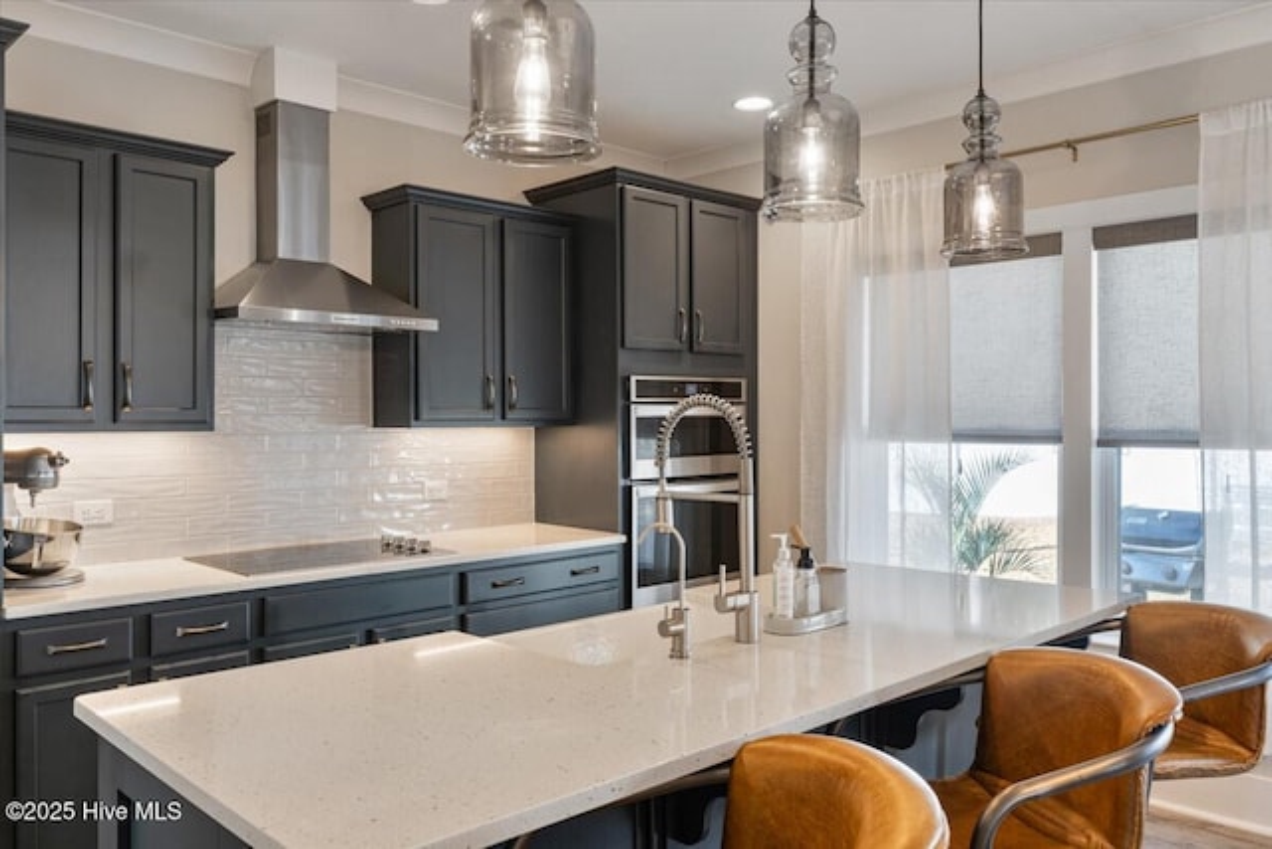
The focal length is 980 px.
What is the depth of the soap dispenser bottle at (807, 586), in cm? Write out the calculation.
Opposite edges: (808, 546), (807, 617)
True span: about 17.0 cm
Span in the image = sqrt((808 - 807)^2 + (617 - 546)^2) = 71 px
Distance = focal length * true span / span in the image = 980 * 17.0 / 71 = 234.6 cm
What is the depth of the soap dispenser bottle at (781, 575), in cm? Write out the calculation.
Opposite edges: (782, 532), (785, 618)
True span: about 20.6 cm
Span in the image = sqrt((785 - 782)^2 + (618 - 532)^2) = 86 px
Distance = focal length * true span / span in the image = 980 * 20.6 / 86 = 234.7 cm
